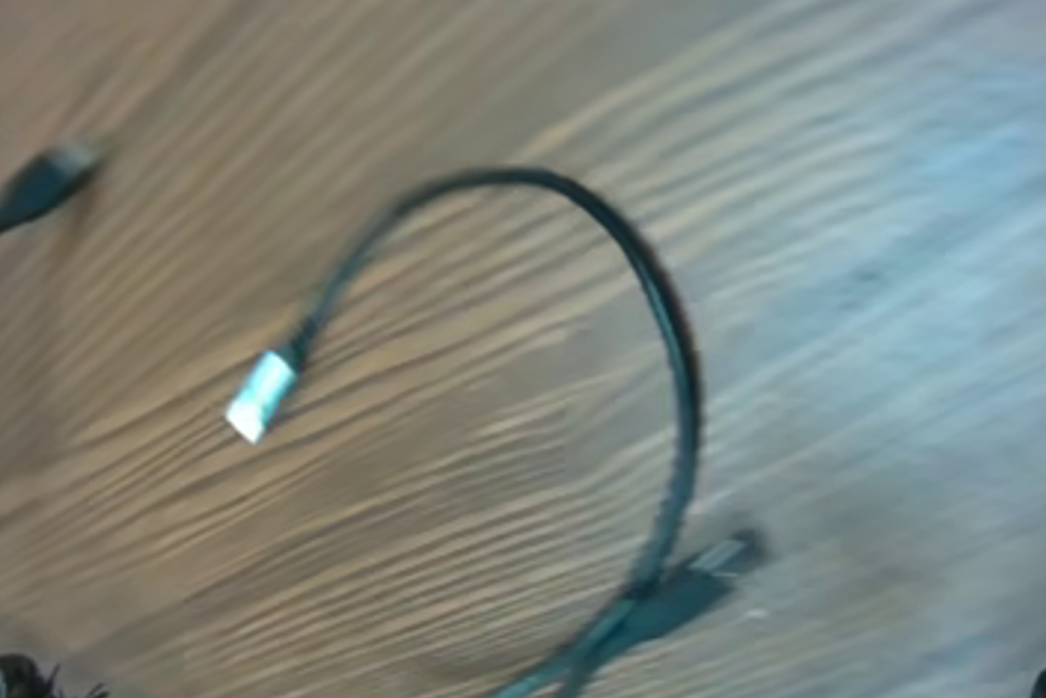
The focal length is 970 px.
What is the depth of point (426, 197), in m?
0.29
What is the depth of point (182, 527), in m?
0.33
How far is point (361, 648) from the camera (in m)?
0.30
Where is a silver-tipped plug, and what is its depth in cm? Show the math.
Pixel: (271, 378)
Edge pixels: (239, 432), (285, 355)
Size in the image = √((285 - 239)² + (432 - 355)²) = 90 px
Actual size ≈ 3.1 cm
Distance from the camera = focal length × actual size / size in the image = 970 × 3.1 / 90 = 33.4 cm
